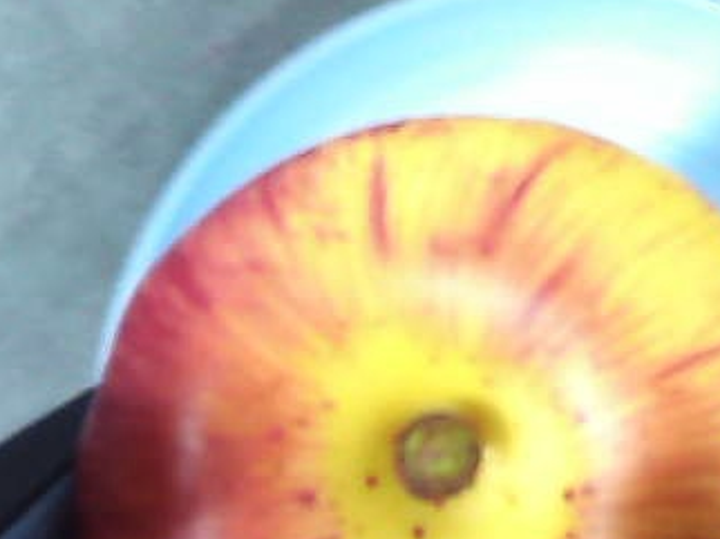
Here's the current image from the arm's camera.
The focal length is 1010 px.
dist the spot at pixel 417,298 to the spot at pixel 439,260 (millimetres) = 4
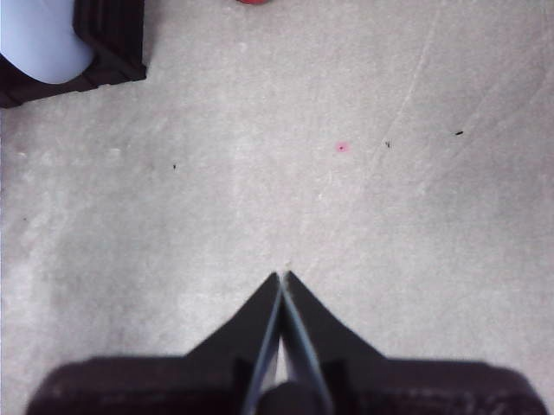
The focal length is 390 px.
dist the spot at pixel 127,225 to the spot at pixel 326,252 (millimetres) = 196
